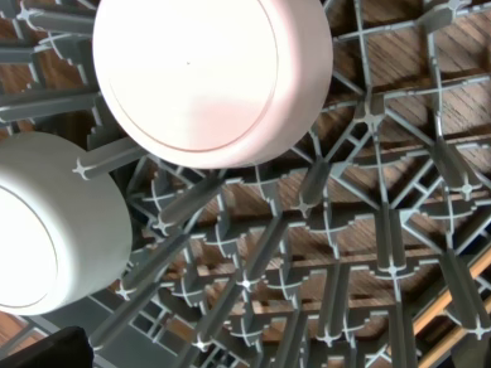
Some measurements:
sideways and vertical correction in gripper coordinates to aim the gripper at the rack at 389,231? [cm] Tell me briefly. Go 6.0cm to the right and 4.8cm down.
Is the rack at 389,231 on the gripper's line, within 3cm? No.
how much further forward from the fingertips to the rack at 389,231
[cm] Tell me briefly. About 14.0cm, forward only.
